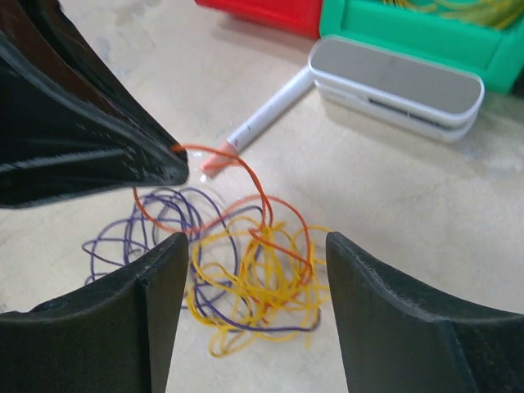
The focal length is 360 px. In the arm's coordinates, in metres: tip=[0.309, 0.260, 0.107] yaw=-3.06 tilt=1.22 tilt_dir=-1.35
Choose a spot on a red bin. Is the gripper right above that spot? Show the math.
Red bin: pixel (292, 15)
Going straight down, the gripper lands at: (309, 264)
Offset right in the image ≈ 0.005 m (as if seen from straight overhead; perspective puts the point's pixel left of the landing spot)
Offset up in the image ≈ 0.168 m
Image right, in the arm's axes = (cos(yaw), sin(yaw)) = (cos(-3.06), sin(-3.06)) = (-0.997, -0.082)
Image up, in the arm's axes = (-sin(yaw), cos(yaw)) = (0.082, -0.997)
Move = offset right × image right + offset up × image up = 0.005 × (-0.997, -0.082) + 0.168 × (0.082, -0.997) = (0.009, -0.168) m
Goal = tip + move = (0.309, 0.260) + (0.009, -0.168) = (0.318, 0.092) m
Length of the move = √(0.009² + (-0.168)²) = 0.168 m
Lined up (within 0.02 m)? 0.168 ≥ 0.02, so no
